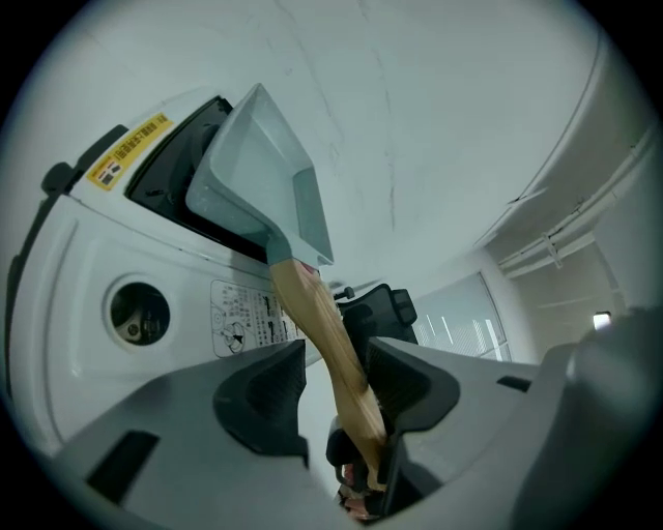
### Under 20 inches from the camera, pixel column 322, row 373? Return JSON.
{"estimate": true}

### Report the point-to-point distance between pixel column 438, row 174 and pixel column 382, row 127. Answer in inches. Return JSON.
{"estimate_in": 11.0}

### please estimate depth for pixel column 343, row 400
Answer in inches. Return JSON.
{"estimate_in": 2.9}

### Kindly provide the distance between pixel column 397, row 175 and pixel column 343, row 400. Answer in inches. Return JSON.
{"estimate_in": 19.0}

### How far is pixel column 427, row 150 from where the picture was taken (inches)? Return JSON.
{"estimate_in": 12.6}

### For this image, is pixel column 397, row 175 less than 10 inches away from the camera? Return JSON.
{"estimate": false}

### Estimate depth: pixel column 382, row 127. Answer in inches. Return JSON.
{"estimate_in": 10.0}

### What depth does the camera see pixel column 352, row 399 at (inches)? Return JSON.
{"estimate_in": 2.9}

